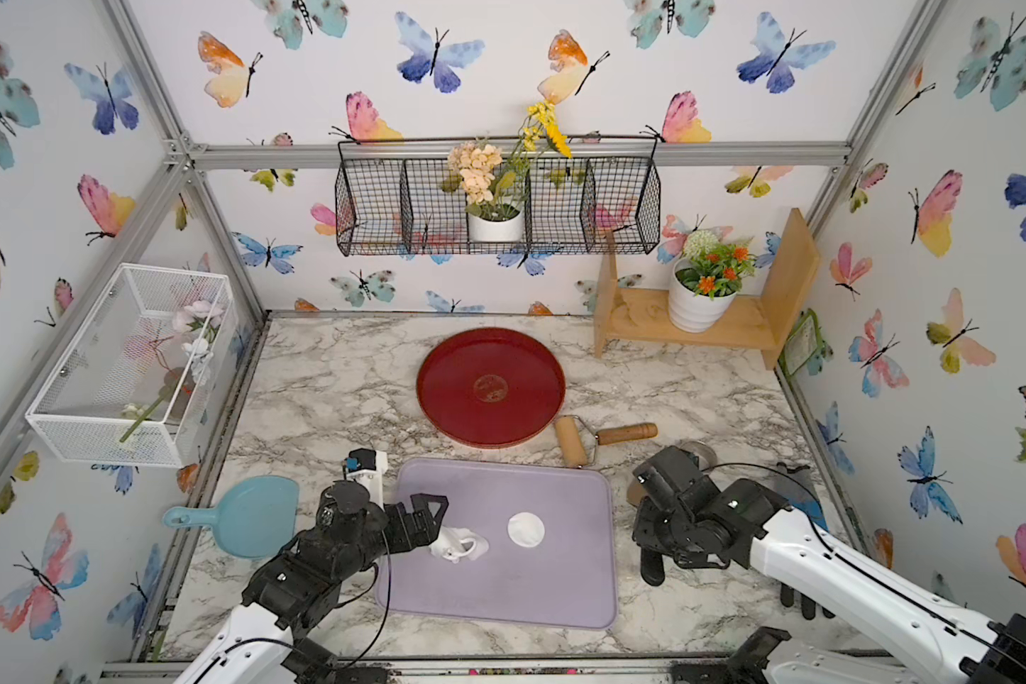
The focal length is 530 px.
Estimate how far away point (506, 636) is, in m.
0.806
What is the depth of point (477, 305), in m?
1.251
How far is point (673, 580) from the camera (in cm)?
86.1
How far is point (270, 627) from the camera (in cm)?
53.6
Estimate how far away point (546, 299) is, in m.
1.231
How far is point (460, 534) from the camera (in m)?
0.893
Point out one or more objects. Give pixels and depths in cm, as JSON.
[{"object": "red round tray", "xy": [488, 387], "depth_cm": 110.5}, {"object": "teal plastic scoop", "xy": [250, 517], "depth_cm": 92.1}, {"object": "wooden shelf", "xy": [642, 317], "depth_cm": 113.0}, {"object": "pink artificial flower stem", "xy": [203, 315], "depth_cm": 77.2}, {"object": "white ribbed flower pot", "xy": [690, 312], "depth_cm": 105.9}]
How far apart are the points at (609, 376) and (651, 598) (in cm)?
44.5
